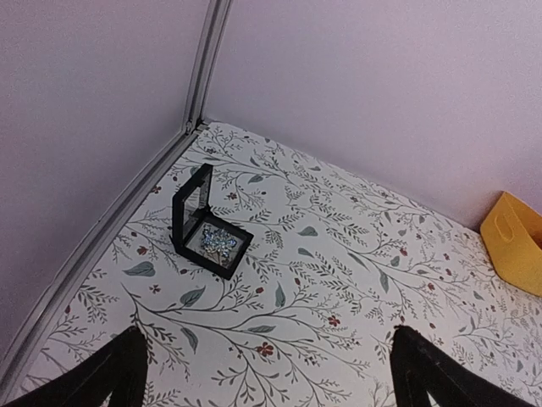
- gripper advance to level with the fabric at [349, 260]: 24.6 centimeters
- the fabric at [349, 260] horizontal offset from tool tip: right 11.0 centimeters
